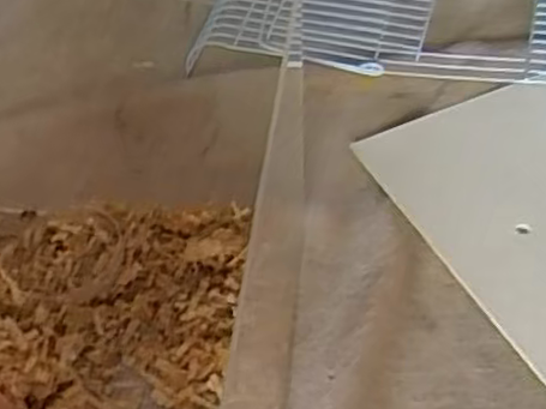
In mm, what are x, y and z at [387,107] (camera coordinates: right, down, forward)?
(67, -57, 484)

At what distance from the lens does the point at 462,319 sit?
1.291ft

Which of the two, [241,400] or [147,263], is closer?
[241,400]

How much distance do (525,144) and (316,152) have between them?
4.50 inches

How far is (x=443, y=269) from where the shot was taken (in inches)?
16.25

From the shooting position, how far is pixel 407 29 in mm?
493

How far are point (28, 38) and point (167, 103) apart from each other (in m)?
0.121

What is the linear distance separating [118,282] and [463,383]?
0.168m

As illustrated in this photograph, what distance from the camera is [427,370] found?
37.6 centimetres

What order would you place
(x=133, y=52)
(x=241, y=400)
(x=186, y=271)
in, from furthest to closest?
(x=133, y=52), (x=186, y=271), (x=241, y=400)

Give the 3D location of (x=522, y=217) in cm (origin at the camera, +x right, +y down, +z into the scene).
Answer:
(12.8, 0.7, 42.9)

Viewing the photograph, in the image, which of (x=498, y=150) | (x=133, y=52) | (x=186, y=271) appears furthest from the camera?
(x=133, y=52)

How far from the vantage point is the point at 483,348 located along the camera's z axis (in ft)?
1.255

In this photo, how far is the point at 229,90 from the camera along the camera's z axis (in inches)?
19.38

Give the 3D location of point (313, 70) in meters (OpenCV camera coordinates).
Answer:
(0.025, -0.081, 0.493)

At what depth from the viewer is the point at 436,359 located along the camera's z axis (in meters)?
0.379

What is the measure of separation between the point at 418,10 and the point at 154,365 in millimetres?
272

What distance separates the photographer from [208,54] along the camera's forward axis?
0.500m

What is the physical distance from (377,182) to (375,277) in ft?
0.223

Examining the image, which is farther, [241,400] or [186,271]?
[186,271]

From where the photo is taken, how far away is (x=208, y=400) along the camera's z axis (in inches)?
14.26

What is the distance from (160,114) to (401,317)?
0.194 meters

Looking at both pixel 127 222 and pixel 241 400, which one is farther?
pixel 127 222
